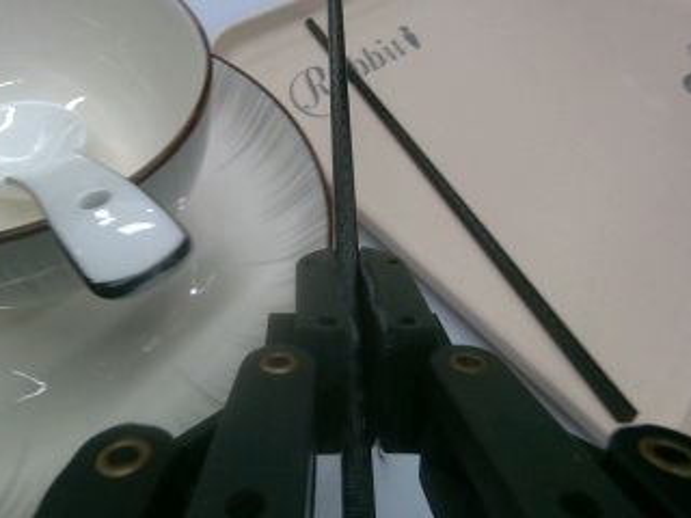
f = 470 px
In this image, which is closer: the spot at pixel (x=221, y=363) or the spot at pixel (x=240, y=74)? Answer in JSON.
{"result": "spot at pixel (x=221, y=363)"}
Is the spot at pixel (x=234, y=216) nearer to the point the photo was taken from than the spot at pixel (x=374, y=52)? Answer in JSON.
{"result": true}
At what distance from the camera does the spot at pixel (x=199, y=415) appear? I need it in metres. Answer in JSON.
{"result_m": 0.131}
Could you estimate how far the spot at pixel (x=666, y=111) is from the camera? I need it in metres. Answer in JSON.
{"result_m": 0.293}
